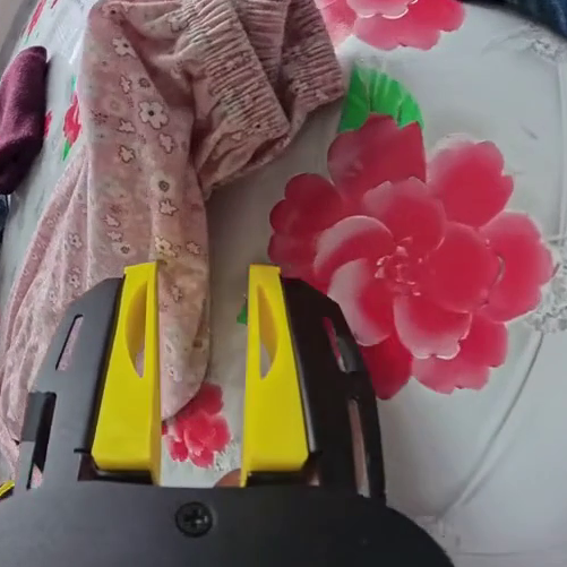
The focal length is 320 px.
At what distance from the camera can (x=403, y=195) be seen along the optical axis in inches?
5.63

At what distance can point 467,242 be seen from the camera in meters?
0.13

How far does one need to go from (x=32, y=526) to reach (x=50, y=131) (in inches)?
22.35

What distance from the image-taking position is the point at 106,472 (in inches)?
2.12

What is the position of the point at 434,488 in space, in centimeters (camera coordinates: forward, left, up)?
(12.4, -7.5, -8.9)

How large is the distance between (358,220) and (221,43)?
10.2 cm

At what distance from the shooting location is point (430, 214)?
0.449ft

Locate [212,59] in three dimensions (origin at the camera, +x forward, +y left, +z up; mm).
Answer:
(119, 25, 99)

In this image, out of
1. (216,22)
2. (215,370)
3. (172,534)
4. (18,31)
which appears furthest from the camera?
(18,31)

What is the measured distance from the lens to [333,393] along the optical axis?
0.08 metres

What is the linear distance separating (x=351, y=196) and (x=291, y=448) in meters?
0.12

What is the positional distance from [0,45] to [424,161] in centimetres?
187.5

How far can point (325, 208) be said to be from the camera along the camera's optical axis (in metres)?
0.16

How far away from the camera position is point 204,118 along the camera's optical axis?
137 mm

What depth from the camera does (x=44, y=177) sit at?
1.252 feet

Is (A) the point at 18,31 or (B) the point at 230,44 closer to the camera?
(B) the point at 230,44

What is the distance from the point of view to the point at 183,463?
0.649ft

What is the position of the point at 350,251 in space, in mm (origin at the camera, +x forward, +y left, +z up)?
(155, -32, 15)

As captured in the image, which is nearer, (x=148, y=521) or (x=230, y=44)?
(x=148, y=521)

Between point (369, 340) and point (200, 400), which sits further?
point (200, 400)

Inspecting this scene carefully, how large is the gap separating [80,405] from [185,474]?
174 mm

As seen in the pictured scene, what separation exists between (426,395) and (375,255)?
66 millimetres

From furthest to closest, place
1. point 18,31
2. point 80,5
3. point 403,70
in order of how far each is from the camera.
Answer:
point 18,31 > point 80,5 > point 403,70
